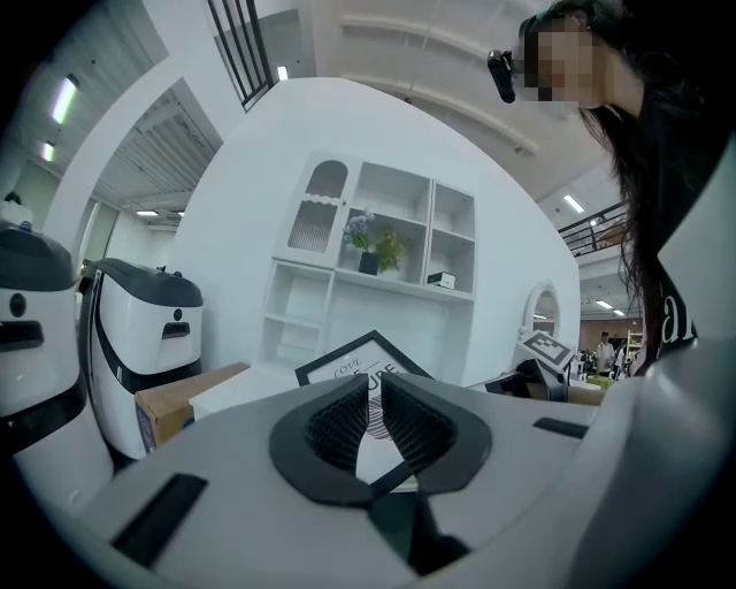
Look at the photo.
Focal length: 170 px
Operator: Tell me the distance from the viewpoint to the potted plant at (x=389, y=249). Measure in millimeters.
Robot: About 903 millimeters.
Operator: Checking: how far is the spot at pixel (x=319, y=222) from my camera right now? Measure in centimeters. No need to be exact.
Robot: About 76 centimeters.
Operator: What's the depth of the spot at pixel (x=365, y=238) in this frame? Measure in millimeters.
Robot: About 775 millimeters.
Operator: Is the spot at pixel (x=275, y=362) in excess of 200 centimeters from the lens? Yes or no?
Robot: No.
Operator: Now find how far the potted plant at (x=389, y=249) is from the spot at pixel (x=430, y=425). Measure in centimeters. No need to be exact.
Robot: About 89 centimeters.
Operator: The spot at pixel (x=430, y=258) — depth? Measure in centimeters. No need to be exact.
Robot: About 106 centimeters.
